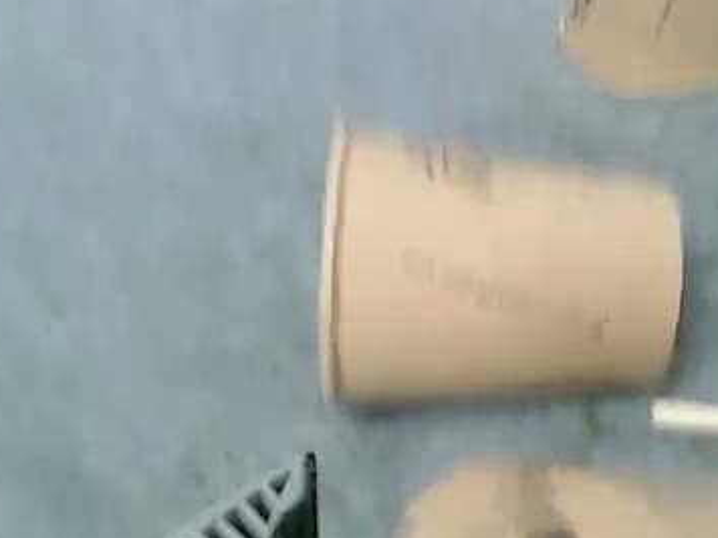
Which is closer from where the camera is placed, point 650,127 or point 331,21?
point 650,127

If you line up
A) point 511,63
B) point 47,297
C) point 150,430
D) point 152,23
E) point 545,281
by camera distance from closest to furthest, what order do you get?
point 545,281, point 150,430, point 47,297, point 511,63, point 152,23

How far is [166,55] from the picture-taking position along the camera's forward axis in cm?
38.7

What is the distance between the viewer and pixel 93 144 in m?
0.358

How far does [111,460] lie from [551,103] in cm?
19.8

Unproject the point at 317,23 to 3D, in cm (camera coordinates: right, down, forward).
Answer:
(-1.7, -10.2, 38.8)

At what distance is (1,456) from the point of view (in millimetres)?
272

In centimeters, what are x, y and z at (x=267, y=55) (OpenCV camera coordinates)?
(-3.7, -8.7, 37.8)

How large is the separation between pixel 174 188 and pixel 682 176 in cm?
17.8

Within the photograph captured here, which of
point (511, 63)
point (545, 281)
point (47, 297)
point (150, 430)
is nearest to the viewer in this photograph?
point (545, 281)

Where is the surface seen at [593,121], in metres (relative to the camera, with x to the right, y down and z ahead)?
(0.084, -0.053, 0.328)

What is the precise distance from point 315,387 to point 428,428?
37 millimetres

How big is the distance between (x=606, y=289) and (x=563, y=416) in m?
0.051

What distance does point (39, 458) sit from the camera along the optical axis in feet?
0.883

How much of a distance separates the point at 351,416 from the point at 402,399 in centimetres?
2.7

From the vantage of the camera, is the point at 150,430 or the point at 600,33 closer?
the point at 150,430

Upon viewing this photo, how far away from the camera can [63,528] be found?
0.833 feet

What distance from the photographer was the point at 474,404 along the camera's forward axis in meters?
0.260

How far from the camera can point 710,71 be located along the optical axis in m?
0.328

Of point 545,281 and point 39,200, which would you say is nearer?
point 545,281

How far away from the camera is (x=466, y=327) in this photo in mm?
219

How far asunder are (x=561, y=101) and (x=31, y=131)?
205 millimetres

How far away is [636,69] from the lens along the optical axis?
12.99 inches
